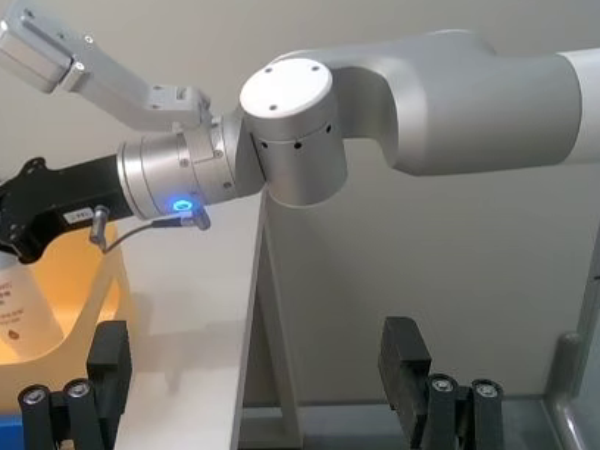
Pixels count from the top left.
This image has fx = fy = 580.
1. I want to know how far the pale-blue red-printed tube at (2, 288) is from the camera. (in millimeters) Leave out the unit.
426
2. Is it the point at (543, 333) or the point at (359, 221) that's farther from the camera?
point at (543, 333)
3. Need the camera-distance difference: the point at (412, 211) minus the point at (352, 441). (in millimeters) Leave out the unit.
-323
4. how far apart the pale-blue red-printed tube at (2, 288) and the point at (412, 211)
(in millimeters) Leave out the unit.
673
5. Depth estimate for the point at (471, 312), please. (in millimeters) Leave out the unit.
1084
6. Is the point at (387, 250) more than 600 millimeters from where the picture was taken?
yes
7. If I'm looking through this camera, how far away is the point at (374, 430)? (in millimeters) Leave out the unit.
1301
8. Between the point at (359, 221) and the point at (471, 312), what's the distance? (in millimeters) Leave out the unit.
299
